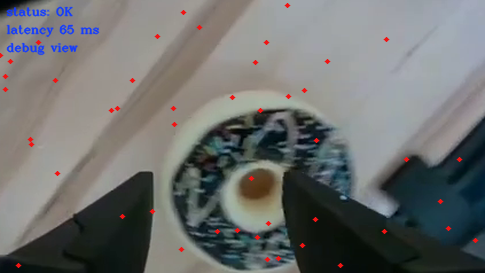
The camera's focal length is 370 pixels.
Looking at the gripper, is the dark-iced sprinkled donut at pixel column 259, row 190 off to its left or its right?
right
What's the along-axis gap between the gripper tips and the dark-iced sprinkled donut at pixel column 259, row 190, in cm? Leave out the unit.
3.9
